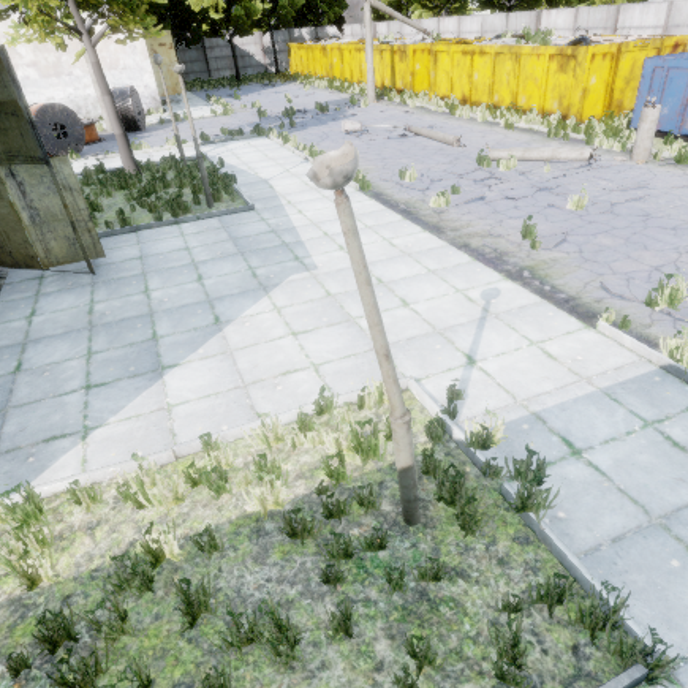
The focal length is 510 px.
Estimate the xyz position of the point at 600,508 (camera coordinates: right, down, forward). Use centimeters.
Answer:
(243, 157, 459)

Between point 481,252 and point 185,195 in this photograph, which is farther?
point 185,195

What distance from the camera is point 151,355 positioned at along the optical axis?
7822 mm

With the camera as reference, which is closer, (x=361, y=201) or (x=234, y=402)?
(x=234, y=402)

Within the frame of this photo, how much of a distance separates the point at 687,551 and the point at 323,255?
825 centimetres

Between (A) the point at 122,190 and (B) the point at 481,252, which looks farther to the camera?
(A) the point at 122,190

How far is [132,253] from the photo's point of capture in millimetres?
11787

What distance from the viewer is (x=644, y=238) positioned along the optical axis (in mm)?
10122

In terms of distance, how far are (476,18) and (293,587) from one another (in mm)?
40389

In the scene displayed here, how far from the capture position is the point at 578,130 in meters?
18.7

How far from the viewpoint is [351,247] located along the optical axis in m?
3.16

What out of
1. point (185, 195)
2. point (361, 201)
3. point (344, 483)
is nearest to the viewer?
point (344, 483)

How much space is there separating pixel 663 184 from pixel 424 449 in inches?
466

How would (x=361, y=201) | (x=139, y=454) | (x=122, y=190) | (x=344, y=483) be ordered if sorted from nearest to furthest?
1. (x=344, y=483)
2. (x=139, y=454)
3. (x=361, y=201)
4. (x=122, y=190)

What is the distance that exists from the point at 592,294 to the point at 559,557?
17.6 ft

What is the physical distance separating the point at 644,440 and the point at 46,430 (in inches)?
278

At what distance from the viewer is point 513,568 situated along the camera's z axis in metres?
4.15

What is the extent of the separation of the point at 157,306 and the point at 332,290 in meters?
3.16

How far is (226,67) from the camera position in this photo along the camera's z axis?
53.9m

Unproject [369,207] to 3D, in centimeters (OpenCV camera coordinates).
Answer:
(67, -344, 1331)

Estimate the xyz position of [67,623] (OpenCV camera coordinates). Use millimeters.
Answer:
(-2137, 2175, 3836)

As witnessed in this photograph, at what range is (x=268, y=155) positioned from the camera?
65.5 feet

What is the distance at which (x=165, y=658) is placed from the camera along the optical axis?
12.4 ft
